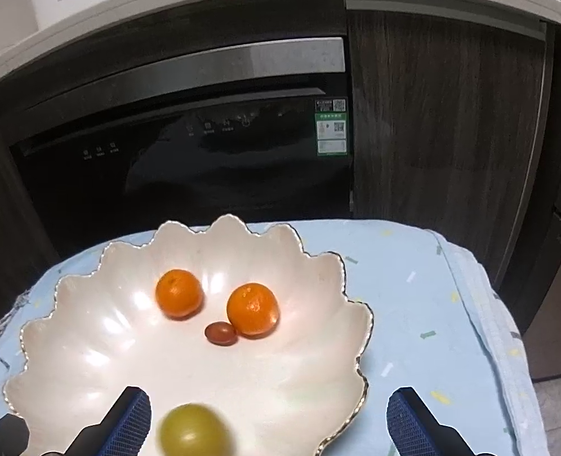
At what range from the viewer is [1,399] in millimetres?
235

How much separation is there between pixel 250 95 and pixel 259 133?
0.06 metres

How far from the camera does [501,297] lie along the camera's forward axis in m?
0.61

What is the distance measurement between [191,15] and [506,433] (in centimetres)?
55.8

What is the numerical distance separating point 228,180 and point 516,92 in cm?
47.9

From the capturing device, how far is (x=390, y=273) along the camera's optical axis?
1.106 ft

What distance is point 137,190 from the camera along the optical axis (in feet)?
1.80

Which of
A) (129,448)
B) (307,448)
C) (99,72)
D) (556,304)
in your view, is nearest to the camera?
(129,448)

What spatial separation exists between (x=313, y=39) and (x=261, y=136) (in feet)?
0.53

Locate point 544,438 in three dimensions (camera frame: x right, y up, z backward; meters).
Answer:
(0.204, -0.143, -0.166)

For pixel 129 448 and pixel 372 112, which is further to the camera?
pixel 372 112

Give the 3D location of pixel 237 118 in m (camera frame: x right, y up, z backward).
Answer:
(-0.060, 0.160, -0.480)

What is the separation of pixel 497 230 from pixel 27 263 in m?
0.92

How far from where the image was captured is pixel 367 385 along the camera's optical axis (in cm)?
17.0

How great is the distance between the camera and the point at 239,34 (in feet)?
1.34

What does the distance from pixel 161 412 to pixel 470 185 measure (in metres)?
0.54

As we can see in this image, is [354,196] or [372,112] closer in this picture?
[372,112]

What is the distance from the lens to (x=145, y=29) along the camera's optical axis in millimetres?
399

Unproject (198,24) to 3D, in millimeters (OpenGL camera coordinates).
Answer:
(-104, 281, -400)

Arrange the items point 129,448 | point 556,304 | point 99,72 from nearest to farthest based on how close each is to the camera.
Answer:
1. point 129,448
2. point 99,72
3. point 556,304

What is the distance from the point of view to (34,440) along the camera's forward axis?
15.9 centimetres

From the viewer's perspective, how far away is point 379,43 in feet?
1.34

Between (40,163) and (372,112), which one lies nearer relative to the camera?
(372,112)
